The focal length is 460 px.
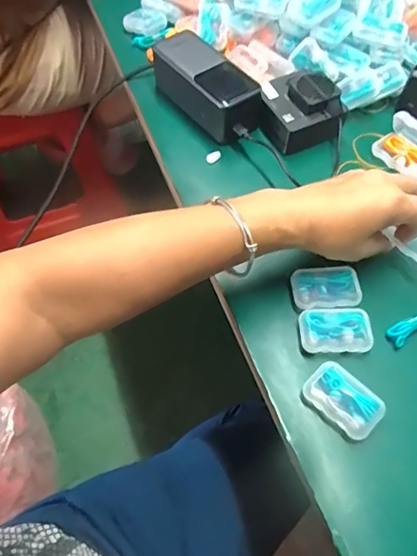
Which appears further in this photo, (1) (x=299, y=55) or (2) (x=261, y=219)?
(1) (x=299, y=55)

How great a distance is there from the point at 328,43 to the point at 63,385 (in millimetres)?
910

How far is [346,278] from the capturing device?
0.385 metres

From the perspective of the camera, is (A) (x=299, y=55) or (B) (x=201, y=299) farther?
(B) (x=201, y=299)

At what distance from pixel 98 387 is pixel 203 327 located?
291 millimetres

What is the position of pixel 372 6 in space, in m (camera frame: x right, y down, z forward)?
(0.187, -0.311, 0.541)

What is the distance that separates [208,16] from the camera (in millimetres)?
540

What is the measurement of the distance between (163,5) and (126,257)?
0.419 metres

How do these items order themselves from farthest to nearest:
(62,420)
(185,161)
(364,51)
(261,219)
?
(62,420)
(364,51)
(185,161)
(261,219)

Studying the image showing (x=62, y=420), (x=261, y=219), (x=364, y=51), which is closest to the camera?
(x=261, y=219)

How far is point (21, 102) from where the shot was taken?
0.813 m

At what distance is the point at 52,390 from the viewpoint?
1085 millimetres

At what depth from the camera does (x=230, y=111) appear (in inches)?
17.93

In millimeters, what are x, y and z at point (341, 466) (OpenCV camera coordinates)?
(95, 134, 322)

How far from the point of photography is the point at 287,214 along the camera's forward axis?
332 mm

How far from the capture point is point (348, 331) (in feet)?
1.188

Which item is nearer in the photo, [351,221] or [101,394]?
[351,221]

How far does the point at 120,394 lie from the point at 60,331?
841 mm

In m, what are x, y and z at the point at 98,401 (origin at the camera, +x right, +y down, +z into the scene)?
(-0.265, 0.297, 1.093)

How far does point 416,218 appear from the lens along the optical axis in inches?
14.14

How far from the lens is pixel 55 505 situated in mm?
444

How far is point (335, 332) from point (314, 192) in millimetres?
111

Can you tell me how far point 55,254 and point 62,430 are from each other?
2.931ft
